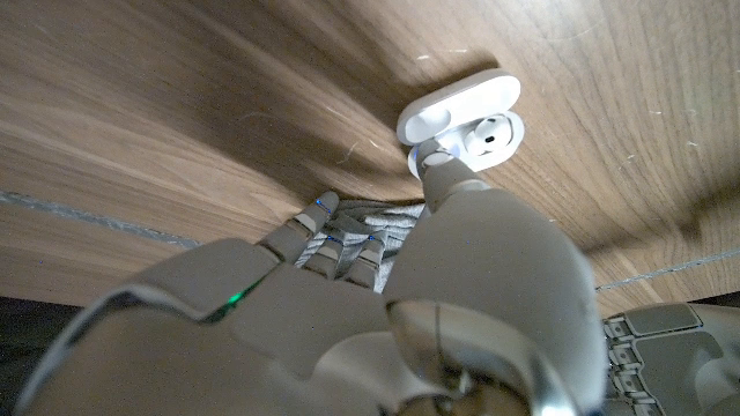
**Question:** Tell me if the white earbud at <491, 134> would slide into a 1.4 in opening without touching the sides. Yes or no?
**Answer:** yes

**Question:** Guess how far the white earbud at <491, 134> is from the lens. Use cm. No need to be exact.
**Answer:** approx. 13 cm

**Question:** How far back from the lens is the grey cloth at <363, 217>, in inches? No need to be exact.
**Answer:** approx. 7 in

